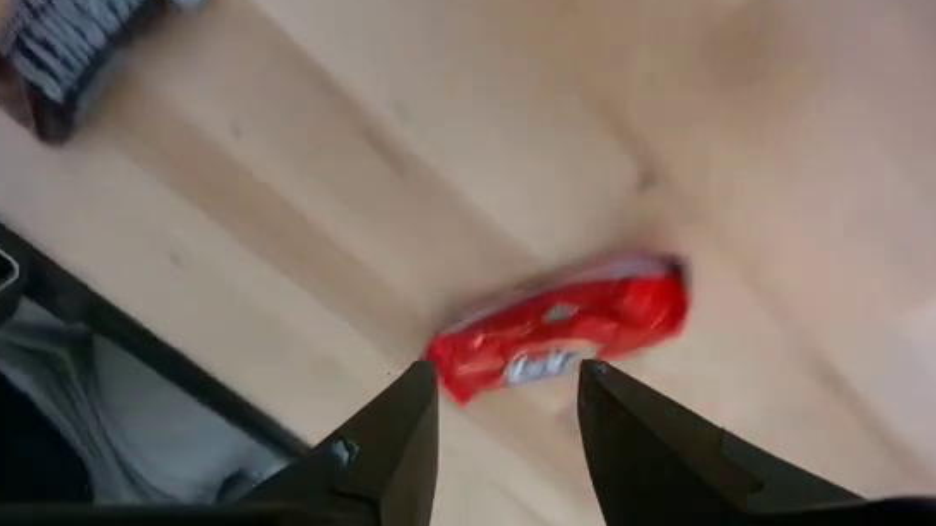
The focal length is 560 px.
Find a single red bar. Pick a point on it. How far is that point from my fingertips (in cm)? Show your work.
Where the fingertips would meet: at (524, 393), depth ≈ 10.9 cm
Single red bar: at (559, 327), depth ≈ 16.8 cm
Ahead = object depth − fingertip depth = 16.8 − 10.9 = 5.9 cm
Right of the fingertips ≈ 1.6 cm
Down from the fingertips ≈ -0.9 cm
Straight-line distance = √(ahead² + right² + down²) = √(5.9² + 1.6² + (-0.9)²) = 6.2 cm
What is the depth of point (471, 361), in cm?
18.3
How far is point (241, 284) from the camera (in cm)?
20.7
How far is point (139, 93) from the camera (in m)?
0.173
